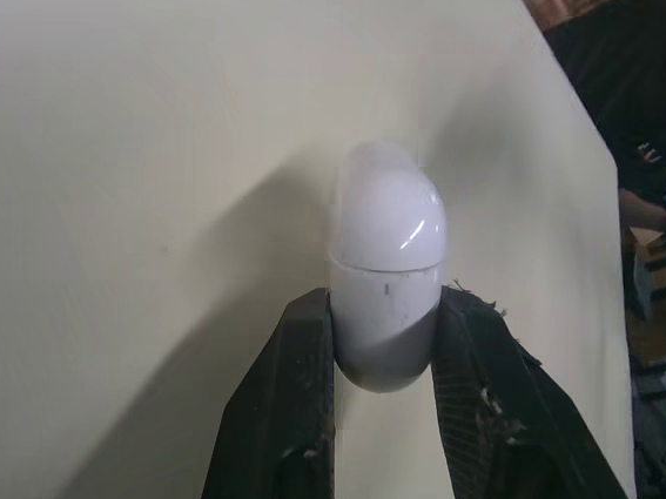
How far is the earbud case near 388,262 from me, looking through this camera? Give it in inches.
2.9 in

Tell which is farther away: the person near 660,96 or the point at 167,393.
the person near 660,96

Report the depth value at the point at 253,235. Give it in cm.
11.1 cm

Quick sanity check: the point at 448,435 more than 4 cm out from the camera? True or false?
true

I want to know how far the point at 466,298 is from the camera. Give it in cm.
7.7 cm

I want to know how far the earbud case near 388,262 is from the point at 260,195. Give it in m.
0.053 m

